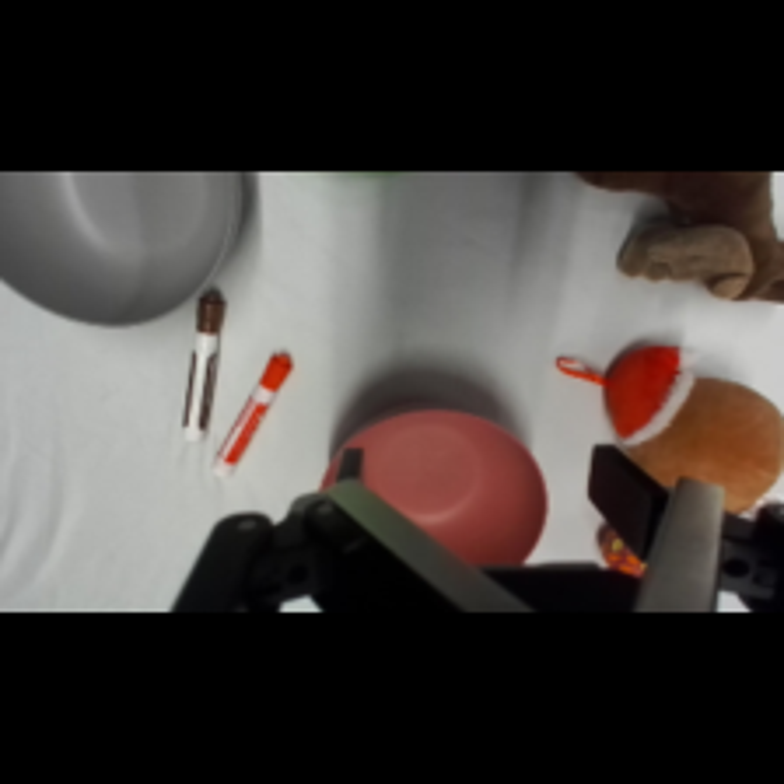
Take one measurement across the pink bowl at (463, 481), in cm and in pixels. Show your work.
Real span ≈ 15.4 cm
Edge pixels: (386, 421), (538, 538)
Span in the image = sqrt((538 - 386)^2 + (538 - 421)^2) = 192 px
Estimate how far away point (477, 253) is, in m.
0.313
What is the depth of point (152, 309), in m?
0.281
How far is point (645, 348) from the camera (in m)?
0.323
